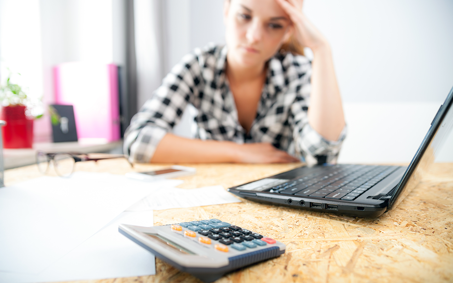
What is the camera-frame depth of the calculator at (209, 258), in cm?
25.5
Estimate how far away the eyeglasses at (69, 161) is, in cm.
77.4
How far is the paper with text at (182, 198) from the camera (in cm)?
48.5
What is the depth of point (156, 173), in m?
0.692
